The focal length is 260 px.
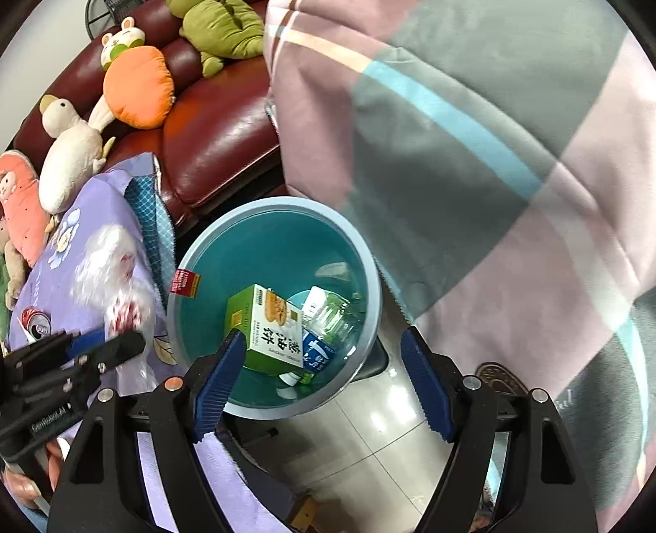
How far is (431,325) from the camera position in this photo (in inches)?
9.04

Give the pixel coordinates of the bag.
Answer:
[114,281]

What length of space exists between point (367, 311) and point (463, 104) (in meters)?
0.173

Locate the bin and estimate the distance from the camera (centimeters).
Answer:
(269,243), 33.8 centimeters

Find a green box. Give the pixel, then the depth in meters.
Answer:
[269, 327], 0.318 meters

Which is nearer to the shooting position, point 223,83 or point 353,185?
point 353,185

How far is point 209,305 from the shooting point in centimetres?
31.2

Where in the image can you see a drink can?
(35,325)

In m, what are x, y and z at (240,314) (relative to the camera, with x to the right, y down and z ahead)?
(-0.114, 0.063, 0.319)

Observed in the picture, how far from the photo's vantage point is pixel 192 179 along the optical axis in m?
0.426

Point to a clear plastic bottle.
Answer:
[332, 315]

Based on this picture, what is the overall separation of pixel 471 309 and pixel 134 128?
3.237 ft

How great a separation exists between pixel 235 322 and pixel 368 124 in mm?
278

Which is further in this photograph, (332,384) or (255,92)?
(255,92)

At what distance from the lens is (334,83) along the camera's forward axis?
0.185 m

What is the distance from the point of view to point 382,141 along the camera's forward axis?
171mm

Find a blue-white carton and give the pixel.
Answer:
[317, 352]

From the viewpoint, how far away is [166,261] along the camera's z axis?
0.368 meters

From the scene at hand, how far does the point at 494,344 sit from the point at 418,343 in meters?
0.092

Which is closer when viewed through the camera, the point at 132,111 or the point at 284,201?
the point at 284,201

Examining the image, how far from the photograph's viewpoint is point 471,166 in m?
0.113

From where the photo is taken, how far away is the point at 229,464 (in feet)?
0.624

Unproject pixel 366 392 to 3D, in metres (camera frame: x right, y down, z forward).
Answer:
(0.094, 0.304, 0.566)
